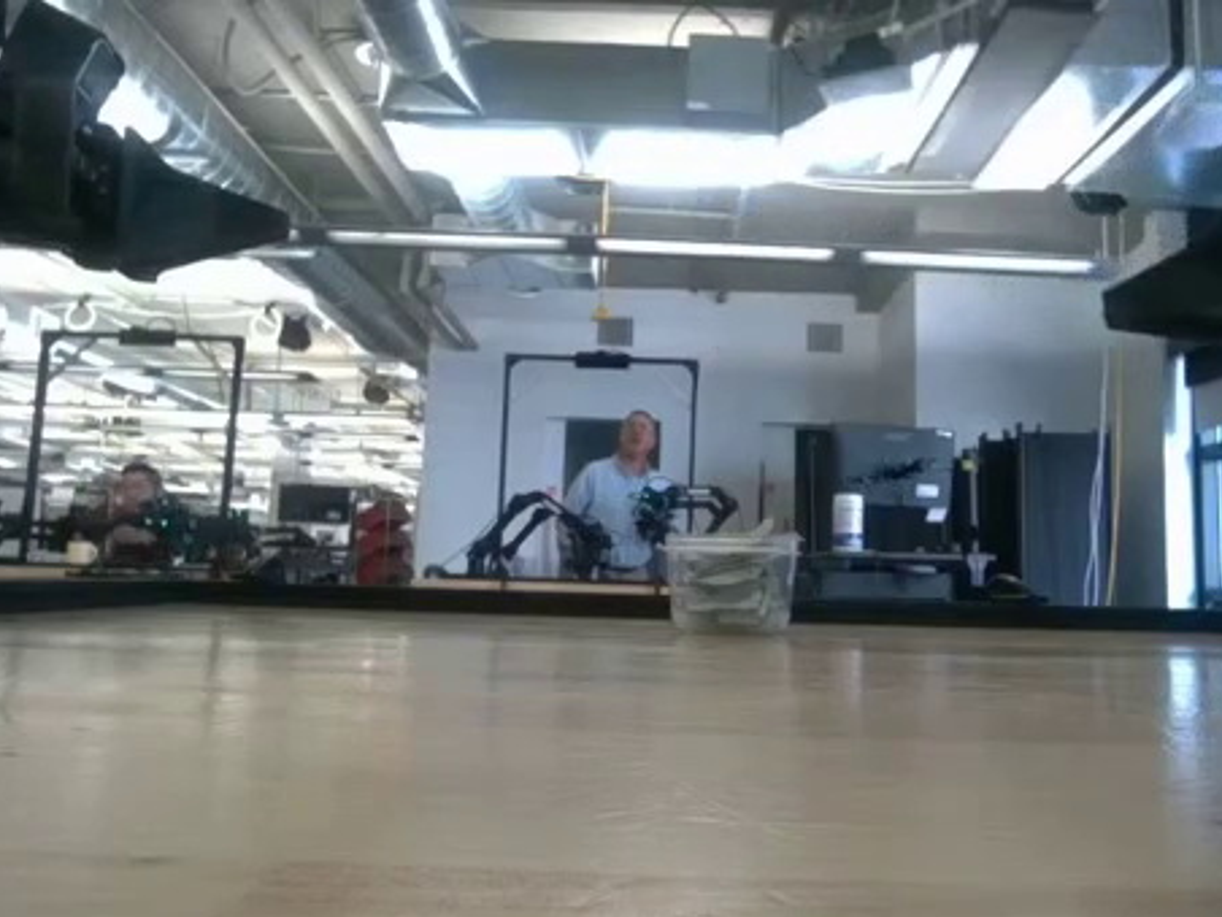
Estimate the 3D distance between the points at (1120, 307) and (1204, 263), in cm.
4.2
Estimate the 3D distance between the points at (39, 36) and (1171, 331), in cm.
58.8
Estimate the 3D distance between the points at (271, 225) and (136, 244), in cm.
6.4
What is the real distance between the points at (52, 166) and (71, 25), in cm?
10.9
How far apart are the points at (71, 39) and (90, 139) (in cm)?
5.3
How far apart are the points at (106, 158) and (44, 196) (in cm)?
6.4
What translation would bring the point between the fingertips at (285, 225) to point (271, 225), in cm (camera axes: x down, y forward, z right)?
0.4, -1.2, -0.2
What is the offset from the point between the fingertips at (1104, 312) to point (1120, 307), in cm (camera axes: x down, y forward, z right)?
0.1, -2.2, -0.2
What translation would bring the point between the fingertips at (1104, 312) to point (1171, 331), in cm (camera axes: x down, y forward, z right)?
1.1, -0.3, 3.6
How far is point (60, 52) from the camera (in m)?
0.41
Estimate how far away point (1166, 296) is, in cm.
45.5
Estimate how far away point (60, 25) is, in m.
0.41
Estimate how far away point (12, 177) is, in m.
0.35
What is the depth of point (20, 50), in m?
0.41
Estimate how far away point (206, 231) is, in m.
0.44
